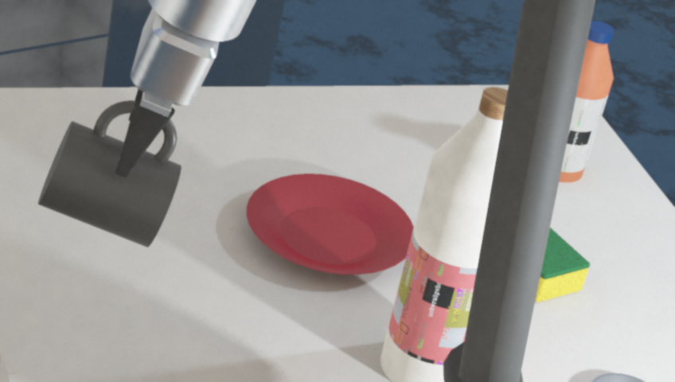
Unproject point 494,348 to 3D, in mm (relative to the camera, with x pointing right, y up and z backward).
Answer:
(128, -128, -1351)

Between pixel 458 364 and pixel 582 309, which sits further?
pixel 582 309

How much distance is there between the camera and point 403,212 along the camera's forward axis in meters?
1.805

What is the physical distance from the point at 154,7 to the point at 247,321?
52.9cm

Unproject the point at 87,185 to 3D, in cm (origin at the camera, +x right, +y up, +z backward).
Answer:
(-18.7, 0.4, -124.8)

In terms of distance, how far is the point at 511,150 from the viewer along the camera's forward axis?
4.116 feet

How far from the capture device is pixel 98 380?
1519 mm

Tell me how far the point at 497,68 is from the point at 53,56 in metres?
1.029

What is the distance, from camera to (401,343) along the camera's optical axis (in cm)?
157.0

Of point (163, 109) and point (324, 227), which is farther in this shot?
point (324, 227)

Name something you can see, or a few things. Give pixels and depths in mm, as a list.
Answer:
- plate (329, 224): 1790 mm

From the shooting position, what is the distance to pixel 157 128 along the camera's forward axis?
3.939ft

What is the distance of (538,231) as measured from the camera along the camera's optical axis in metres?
1.291

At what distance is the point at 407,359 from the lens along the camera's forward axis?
157.2 centimetres

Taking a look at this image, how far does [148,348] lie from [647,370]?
507 millimetres

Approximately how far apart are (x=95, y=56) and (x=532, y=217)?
7.010ft

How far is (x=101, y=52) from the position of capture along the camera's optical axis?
327.7 cm

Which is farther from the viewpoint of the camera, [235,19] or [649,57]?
[649,57]
